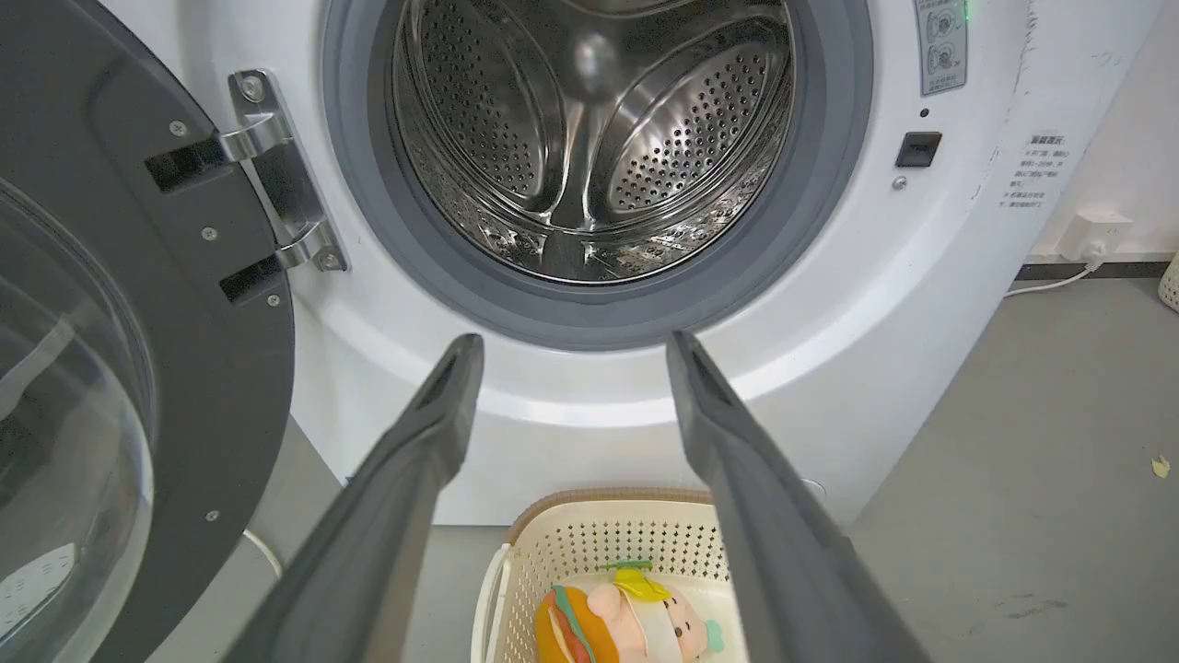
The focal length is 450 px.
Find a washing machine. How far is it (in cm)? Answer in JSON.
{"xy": [325, 182], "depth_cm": 31.0}
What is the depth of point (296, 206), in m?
0.315
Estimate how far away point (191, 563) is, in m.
0.295
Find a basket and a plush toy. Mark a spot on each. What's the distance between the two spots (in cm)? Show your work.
Basket: pixel (583, 530), depth ≈ 48.6 cm
Plush toy: pixel (628, 624), depth ≈ 42.9 cm
Gap across the image ≈ 7.9 cm
Depth gap = 48.6 - 42.9 = 5.7 cm
Distance = √(gap across the image² + depth gap²) = √(7.9² + 5.7²) = 9.7 cm
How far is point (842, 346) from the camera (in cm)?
35.4
